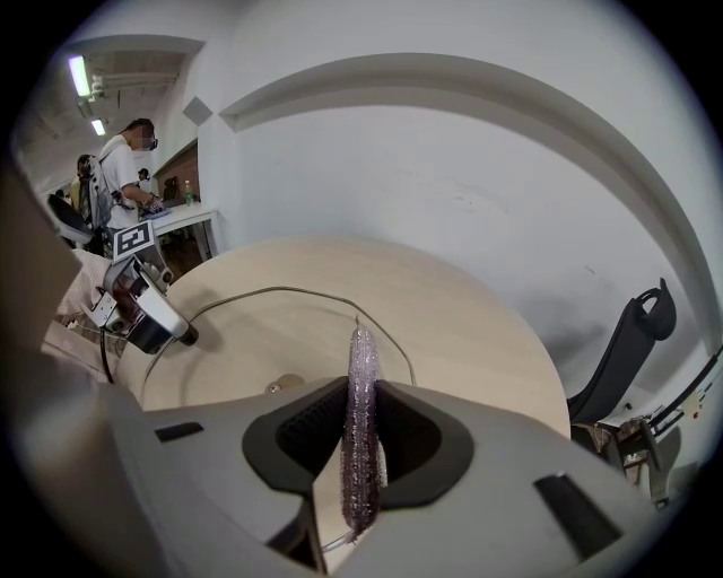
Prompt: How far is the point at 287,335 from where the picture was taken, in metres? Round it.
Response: 0.28

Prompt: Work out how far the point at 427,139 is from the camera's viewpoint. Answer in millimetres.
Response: 521

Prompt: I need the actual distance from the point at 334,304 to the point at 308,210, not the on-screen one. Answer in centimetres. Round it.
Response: 78

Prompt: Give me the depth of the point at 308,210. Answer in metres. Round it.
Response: 0.91

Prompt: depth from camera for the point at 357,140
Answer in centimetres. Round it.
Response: 63

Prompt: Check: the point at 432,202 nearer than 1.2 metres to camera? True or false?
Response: True.

